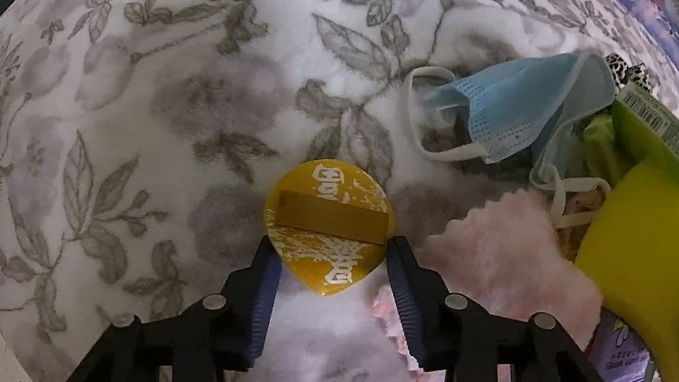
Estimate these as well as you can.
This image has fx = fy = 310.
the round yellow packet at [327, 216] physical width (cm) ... 5
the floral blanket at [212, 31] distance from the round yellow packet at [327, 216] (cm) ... 13
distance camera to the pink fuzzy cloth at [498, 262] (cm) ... 10
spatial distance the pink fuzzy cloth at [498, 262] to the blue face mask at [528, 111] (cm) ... 8
